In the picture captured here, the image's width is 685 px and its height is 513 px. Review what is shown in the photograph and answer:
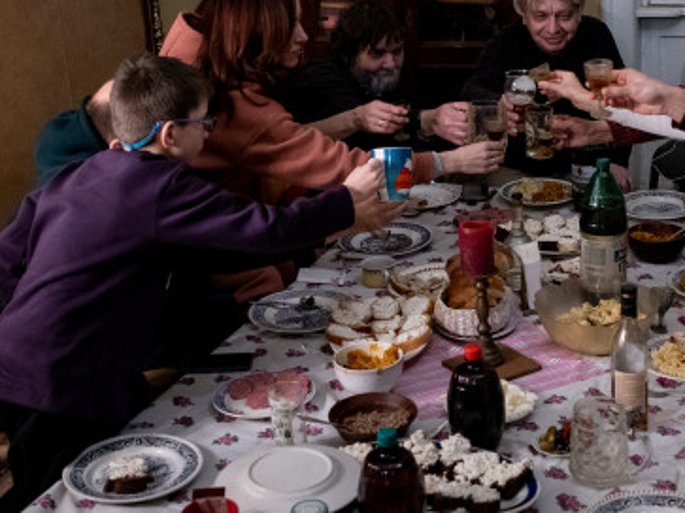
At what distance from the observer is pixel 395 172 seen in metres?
2.70

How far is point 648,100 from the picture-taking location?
287cm

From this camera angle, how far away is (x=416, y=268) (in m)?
2.76

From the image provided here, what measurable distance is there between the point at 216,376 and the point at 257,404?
0.20 meters

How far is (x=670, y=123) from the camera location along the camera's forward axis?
2.95m

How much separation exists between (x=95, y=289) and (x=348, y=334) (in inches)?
20.1

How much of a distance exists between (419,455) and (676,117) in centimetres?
146

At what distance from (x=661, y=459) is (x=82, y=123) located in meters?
1.65

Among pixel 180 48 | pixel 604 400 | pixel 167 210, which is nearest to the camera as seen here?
pixel 604 400

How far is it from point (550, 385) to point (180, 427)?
69cm

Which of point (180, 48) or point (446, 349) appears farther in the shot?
point (180, 48)

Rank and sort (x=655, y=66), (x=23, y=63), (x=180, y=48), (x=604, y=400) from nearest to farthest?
(x=604, y=400)
(x=180, y=48)
(x=23, y=63)
(x=655, y=66)

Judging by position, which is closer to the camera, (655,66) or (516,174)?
(516,174)

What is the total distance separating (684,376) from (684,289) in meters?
0.31

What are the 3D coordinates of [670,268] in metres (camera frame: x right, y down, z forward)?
(0.79, 0.03, 2.63)

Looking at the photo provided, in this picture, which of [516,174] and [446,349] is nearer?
[446,349]

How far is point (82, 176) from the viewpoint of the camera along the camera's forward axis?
7.74 feet

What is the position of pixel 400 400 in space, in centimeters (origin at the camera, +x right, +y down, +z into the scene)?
(11, 26, 203)

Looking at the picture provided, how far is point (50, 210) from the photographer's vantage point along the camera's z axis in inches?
94.7

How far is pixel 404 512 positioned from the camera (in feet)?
5.43

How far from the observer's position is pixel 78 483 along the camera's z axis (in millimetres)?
1943

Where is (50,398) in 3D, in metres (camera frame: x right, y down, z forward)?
(-0.56, 0.27, 2.29)

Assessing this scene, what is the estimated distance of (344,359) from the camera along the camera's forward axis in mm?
2196
